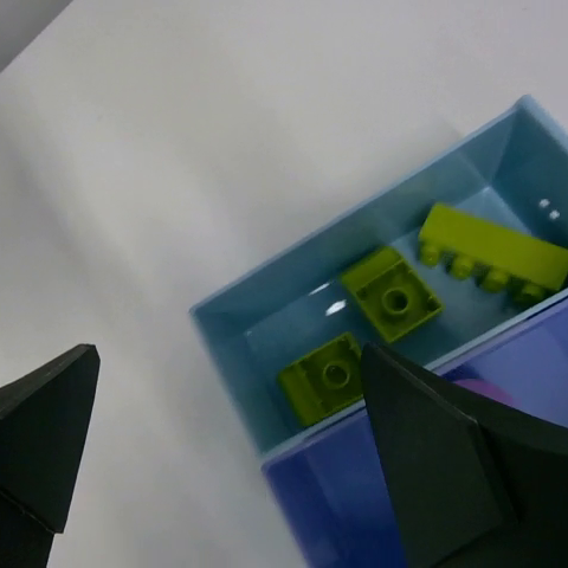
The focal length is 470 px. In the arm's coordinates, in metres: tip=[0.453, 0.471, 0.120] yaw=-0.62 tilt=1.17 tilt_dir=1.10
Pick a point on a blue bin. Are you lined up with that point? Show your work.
Blue bin: pixel (518, 174)
Where the gripper would land if lowered vertically: (294, 384)
Error right in the picture ~ 0.116 m
Error up in the picture ~ 0.093 m
Picture right, in the arm's axes = (cos(yaw), sin(yaw)) = (cos(-0.62), sin(-0.62)) = (0.814, -0.581)
Picture up, in the arm's axes = (-sin(yaw), cos(yaw)) = (0.581, 0.814)
Move = error right * picture right + error up * picture up = 0.116 * (0.814, -0.581) + 0.093 * (0.581, 0.814) = (0.148, 0.008) m
Target = tip + move = (0.453, 0.471) + (0.148, 0.008) = (0.601, 0.479) m
Distance to move = sqrt(0.148**2 + 0.008**2) = 0.148 m
Lined up (within 0.02 m)? 0.148 >= 0.02, so no
